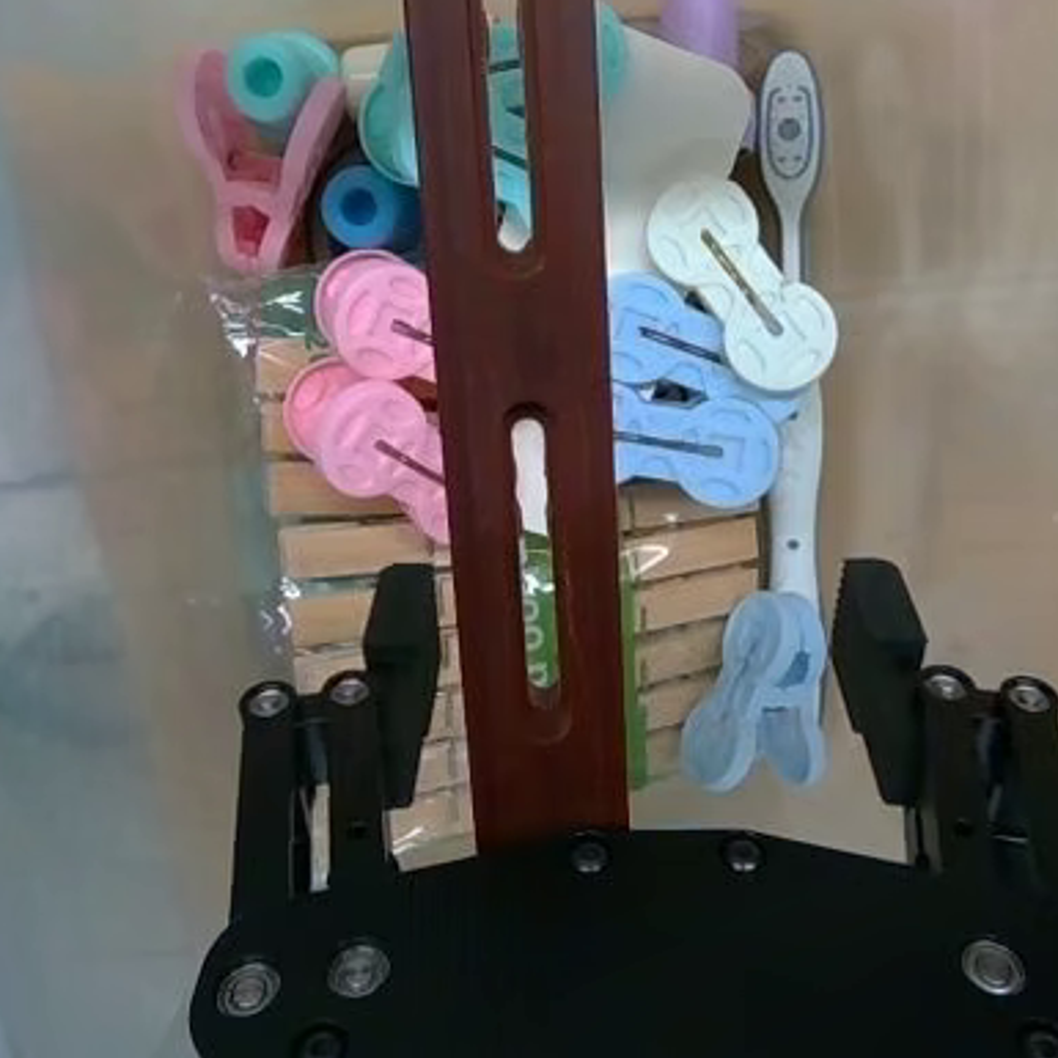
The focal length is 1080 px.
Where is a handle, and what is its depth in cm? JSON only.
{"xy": [545, 243], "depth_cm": 12.5}
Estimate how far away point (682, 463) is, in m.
0.246
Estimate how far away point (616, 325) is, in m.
0.245
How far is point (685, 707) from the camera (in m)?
0.292
